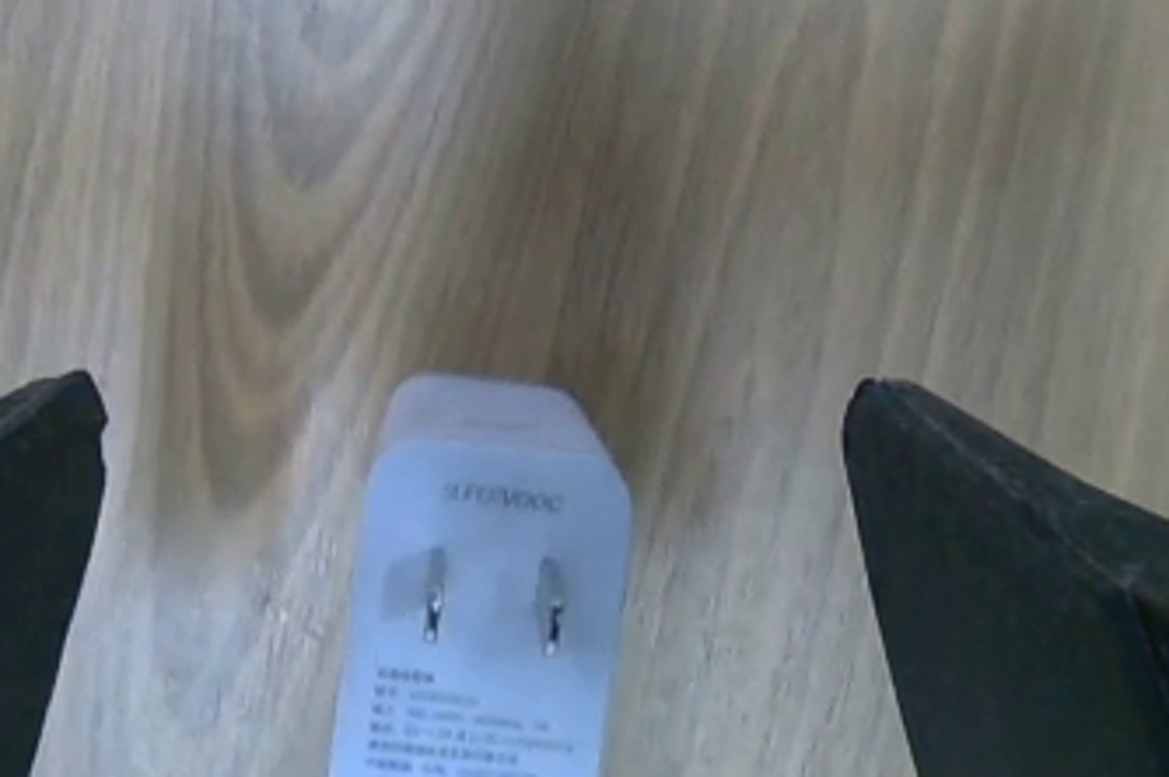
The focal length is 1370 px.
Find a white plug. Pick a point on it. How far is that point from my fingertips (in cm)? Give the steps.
Where the fingertips would meet: pixel (474, 403), depth ≈ 14.9 cm
White plug: pixel (498, 516), depth ≈ 15.7 cm
Ahead = object depth − fingertip depth = 15.7 − 14.9 = 0.8 cm
Right of the fingertips ≈ 0.2 cm
Down from the fingertips ≈ 1.4 cm
Total distance = √(ahead² + right² + down²) = √(0.8² + 0.2² + 1.4²) = 1.6 cm
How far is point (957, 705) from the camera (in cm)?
11.6
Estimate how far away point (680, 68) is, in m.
0.212
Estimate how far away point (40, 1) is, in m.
0.206
